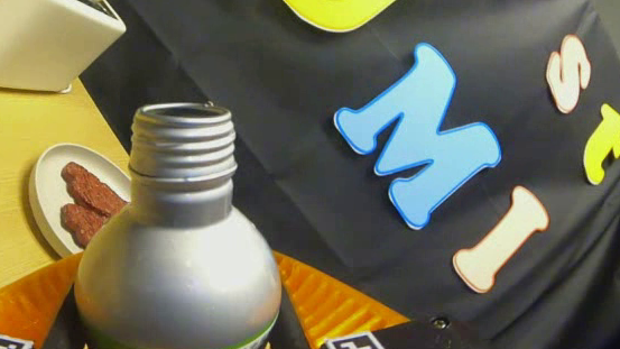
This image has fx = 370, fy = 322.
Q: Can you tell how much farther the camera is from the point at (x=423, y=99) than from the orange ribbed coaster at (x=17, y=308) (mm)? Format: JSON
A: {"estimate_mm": 623}
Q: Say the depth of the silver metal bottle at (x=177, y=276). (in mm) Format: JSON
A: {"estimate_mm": 87}
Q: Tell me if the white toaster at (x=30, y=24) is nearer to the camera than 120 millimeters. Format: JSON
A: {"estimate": false}
